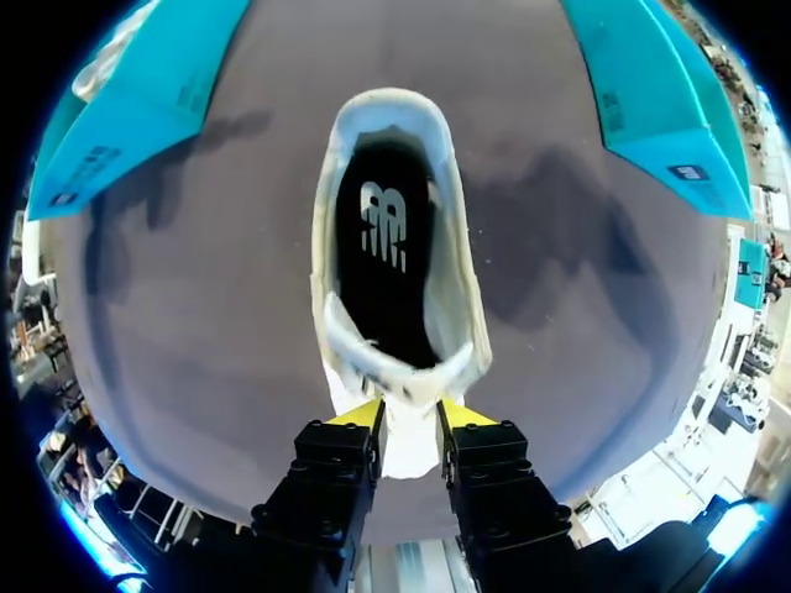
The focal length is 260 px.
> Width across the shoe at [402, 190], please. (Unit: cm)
7.5 cm
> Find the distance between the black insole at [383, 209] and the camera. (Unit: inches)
6.1 in
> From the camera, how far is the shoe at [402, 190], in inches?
5.9 in
